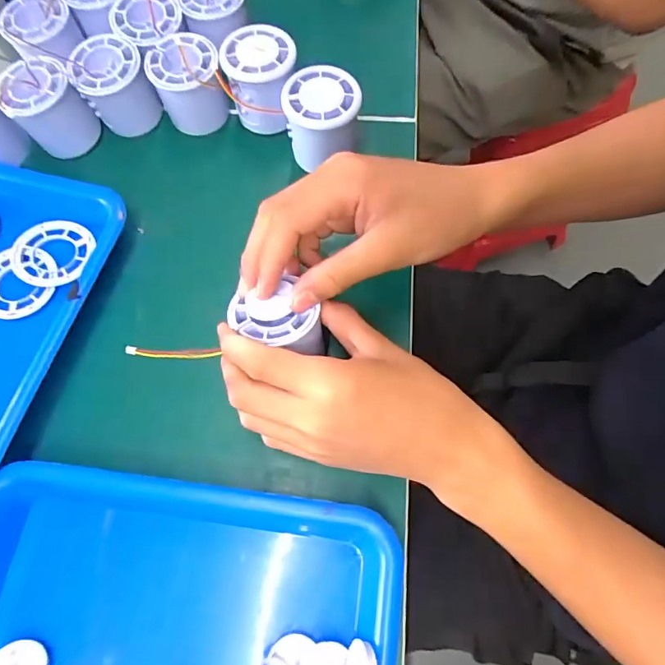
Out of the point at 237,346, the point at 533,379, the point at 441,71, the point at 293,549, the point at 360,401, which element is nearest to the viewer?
the point at 360,401

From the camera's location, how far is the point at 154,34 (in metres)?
0.36

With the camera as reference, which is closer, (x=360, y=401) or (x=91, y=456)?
(x=360, y=401)

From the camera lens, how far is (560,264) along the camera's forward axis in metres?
0.54

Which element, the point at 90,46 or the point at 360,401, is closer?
the point at 360,401

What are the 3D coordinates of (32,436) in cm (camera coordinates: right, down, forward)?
(-20.4, 7.1, 31.8)

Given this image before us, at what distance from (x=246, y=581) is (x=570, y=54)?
74.6 centimetres

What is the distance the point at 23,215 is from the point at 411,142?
0.32m

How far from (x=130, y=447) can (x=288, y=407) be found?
0.450ft

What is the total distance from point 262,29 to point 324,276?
22.6 cm

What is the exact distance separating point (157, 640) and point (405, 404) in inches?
8.06

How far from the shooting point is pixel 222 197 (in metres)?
0.39

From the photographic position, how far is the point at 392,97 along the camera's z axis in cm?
55.0

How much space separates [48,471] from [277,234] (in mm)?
198

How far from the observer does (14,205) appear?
36.3 cm

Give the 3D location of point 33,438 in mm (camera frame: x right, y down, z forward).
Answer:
(-203, 72, 317)

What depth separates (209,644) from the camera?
27.4cm

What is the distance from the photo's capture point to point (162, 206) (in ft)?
1.24

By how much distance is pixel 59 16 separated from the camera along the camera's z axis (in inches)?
14.64

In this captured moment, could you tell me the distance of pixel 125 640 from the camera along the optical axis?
10.82 inches

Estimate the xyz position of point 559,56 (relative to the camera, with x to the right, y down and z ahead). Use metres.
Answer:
(0.313, -0.381, 0.647)

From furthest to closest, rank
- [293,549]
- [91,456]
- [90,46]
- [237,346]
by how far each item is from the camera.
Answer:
[90,46]
[91,456]
[293,549]
[237,346]

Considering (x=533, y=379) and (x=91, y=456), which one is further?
(x=533, y=379)
